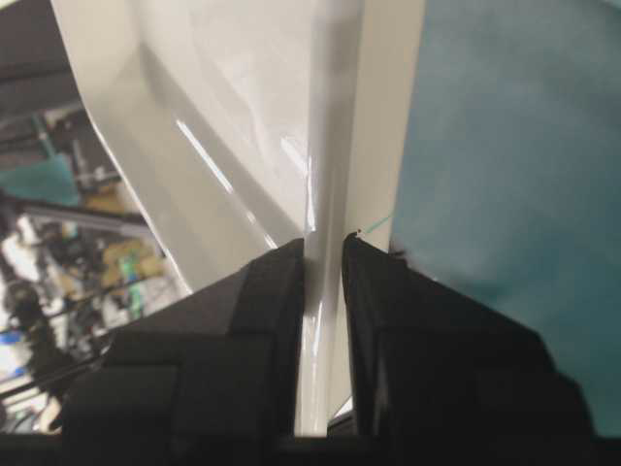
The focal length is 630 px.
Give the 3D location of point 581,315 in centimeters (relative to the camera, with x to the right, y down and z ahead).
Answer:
(20.0, 5.3, 45.8)

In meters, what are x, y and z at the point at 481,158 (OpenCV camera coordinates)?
(0.139, -0.067, 0.500)

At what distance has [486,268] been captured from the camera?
0.536 m

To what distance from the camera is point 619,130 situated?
1.243 feet

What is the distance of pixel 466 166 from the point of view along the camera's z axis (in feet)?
1.705

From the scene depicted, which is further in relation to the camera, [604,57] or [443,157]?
[443,157]

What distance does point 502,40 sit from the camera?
0.438 metres

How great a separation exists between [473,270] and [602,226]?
0.146 metres

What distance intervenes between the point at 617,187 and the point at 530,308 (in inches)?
5.41

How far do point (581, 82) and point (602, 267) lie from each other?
12.7 centimetres

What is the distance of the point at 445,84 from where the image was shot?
1.658ft

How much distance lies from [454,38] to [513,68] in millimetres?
60

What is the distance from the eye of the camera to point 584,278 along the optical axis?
0.446 metres

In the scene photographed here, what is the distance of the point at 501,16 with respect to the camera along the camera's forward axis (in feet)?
1.426

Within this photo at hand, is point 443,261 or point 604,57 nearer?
point 604,57

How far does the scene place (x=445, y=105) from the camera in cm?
51.6

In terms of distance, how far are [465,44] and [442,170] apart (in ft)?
0.387

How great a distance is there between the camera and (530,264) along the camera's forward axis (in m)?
0.489

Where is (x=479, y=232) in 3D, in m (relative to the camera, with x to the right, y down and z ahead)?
(0.146, -0.009, 0.531)

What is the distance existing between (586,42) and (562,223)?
0.128m
